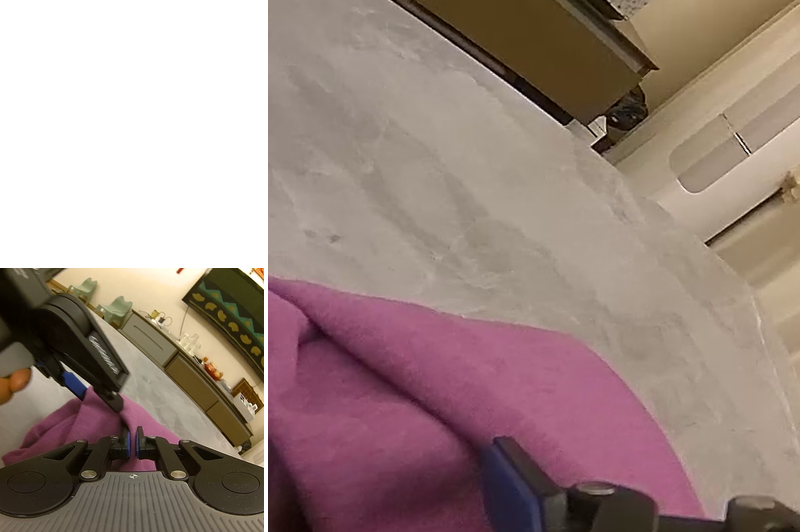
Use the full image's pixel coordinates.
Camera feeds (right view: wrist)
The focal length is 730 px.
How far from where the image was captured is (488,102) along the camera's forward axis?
50.3 centimetres

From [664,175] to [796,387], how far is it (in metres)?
1.268

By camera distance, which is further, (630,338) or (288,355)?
(630,338)

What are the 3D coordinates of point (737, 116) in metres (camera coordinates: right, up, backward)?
(0.555, 0.392, -1.886)

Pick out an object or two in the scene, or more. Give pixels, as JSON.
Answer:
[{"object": "soft purple cloth", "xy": [407, 453]}]

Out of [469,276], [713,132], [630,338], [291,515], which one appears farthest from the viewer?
[713,132]

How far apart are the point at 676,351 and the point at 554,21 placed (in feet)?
3.612

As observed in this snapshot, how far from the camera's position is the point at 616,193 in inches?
24.16

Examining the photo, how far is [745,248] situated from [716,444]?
1.733m

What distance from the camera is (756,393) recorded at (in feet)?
2.086

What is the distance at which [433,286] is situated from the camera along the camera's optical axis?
323 mm

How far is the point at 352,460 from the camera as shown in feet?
0.502

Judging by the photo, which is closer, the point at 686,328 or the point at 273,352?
the point at 273,352

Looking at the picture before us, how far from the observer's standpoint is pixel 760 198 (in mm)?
2036

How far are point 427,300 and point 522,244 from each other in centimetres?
11.4

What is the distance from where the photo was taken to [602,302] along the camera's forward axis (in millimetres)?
463

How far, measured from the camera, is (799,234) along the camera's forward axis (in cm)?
205.4

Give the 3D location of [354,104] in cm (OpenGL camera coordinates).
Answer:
(-8.9, 8.3, -36.1)
